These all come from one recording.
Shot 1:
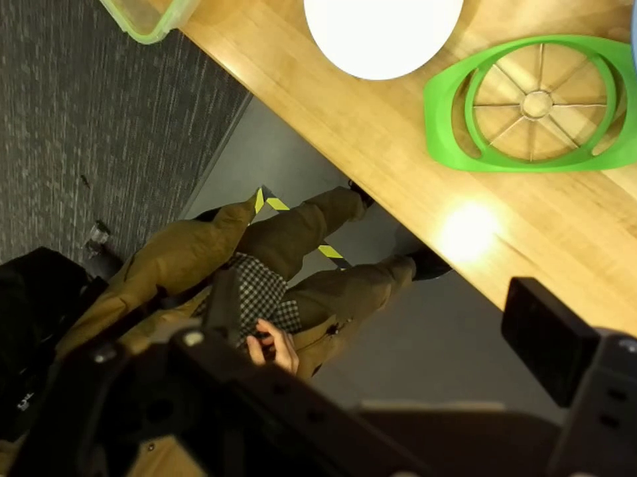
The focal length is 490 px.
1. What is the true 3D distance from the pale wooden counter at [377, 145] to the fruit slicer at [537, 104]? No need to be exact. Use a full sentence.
The distance separating the pale wooden counter at [377, 145] and the fruit slicer at [537, 104] is roughly 0.16 m.
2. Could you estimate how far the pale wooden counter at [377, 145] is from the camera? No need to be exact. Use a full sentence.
The depth of the pale wooden counter at [377, 145] is 0.55 m.
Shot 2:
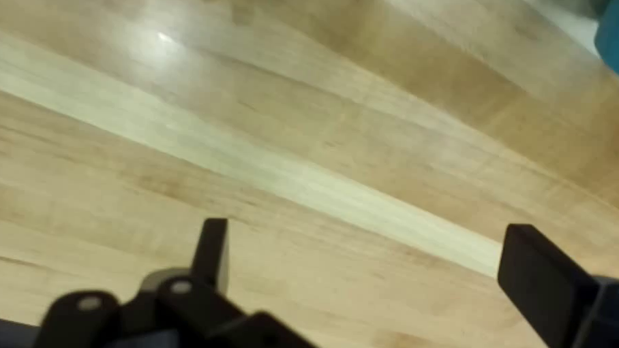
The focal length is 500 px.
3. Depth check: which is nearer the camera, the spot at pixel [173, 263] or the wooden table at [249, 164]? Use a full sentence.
Comparing the spot at pixel [173, 263] with the wooden table at [249, 164], the nearer to the camera is the wooden table at [249, 164].
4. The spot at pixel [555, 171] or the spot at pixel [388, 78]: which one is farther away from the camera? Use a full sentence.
As for the spot at pixel [555, 171] and the spot at pixel [388, 78], the farther away is the spot at pixel [555, 171].
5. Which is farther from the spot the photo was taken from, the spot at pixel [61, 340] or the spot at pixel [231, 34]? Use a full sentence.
Of the spot at pixel [61, 340] and the spot at pixel [231, 34], the one sitting further away is the spot at pixel [231, 34].
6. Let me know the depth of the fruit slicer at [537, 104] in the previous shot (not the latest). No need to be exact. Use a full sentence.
The camera sees the fruit slicer at [537, 104] in the previous shot (not the latest) at a depth of 0.46 m.
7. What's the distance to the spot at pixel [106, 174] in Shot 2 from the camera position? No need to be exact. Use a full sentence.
The camera sees the spot at pixel [106, 174] in Shot 2 at a depth of 0.23 m.
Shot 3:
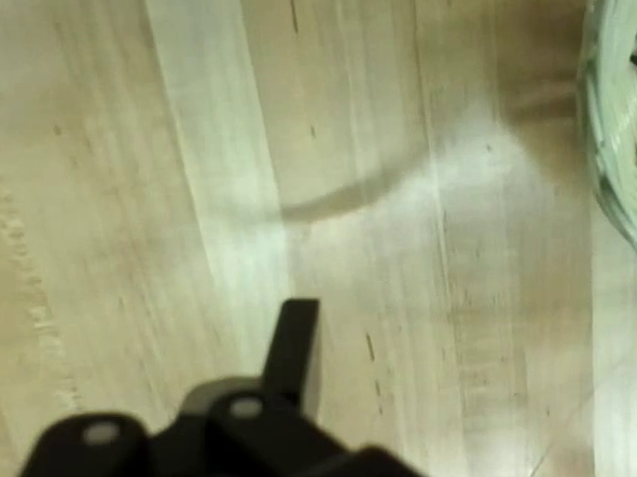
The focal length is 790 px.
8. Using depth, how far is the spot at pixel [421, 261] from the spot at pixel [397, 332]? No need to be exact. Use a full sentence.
The 3D distance between the spot at pixel [421, 261] and the spot at pixel [397, 332] comes to 0.03 m.
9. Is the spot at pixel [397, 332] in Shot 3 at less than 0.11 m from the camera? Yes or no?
No.
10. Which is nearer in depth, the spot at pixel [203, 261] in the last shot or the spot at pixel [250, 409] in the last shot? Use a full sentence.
Between the spot at pixel [250, 409] in the last shot and the spot at pixel [203, 261] in the last shot, the nearer to the camera turns out to be the spot at pixel [250, 409] in the last shot.
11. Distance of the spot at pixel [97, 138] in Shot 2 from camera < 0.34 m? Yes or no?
Yes.
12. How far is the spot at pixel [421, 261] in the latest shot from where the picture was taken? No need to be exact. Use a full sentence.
The spot at pixel [421, 261] in the latest shot has a depth from the camera of 0.27 m.
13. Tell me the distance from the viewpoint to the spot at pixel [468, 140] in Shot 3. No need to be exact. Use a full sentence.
The spot at pixel [468, 140] in Shot 3 sits 0.25 m from the camera.
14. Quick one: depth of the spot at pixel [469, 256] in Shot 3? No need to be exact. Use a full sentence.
The picture puts the spot at pixel [469, 256] in Shot 3 at a depth of 0.27 m.
